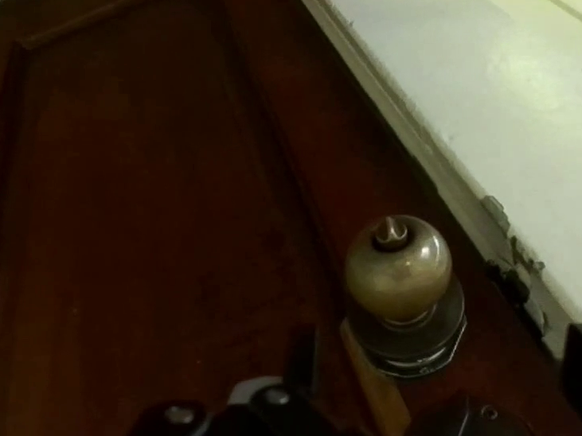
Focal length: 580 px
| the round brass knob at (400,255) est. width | 5 centimeters |
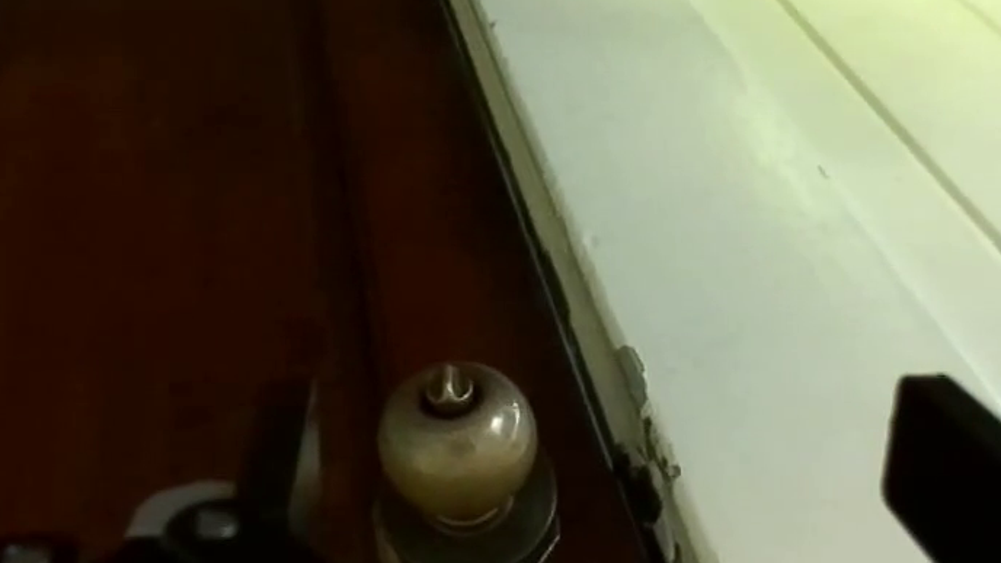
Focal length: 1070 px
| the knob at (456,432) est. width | 5 centimeters |
